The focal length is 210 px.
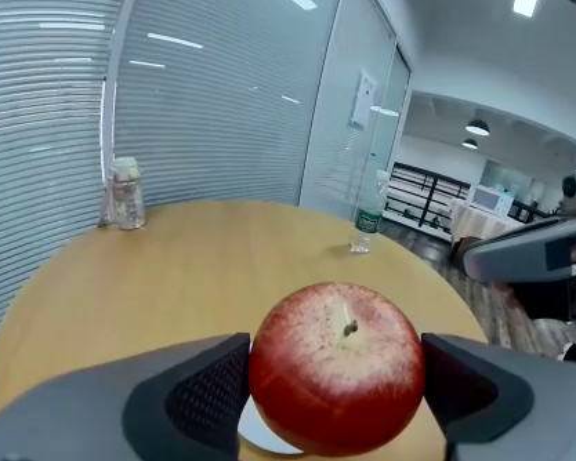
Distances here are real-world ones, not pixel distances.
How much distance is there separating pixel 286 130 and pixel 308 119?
8.15 inches

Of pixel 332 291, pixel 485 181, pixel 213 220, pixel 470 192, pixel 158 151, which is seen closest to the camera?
pixel 332 291

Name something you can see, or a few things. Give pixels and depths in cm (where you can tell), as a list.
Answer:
- red apple (337, 367): 5.3 cm
- plate (257, 431)
- small glass jar (126, 196)

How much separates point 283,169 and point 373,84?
1348mm

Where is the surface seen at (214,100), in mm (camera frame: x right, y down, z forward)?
(-311, -518, 774)

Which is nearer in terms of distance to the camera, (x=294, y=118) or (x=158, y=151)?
(x=158, y=151)

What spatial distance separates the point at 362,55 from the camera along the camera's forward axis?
1333 millimetres

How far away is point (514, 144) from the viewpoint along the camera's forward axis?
8.501ft

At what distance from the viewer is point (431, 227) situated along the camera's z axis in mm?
2900

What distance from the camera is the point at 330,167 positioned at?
63.56 inches

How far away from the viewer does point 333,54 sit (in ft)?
3.666

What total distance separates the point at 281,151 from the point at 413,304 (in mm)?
1045

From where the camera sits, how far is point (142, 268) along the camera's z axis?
391 millimetres

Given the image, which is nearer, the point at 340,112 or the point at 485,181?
the point at 340,112

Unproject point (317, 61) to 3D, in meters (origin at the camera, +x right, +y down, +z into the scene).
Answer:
(0.124, -1.013, 1.053)

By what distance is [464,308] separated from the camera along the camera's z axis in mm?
333

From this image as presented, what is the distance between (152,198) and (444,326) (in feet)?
3.164

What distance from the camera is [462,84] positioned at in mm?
1930
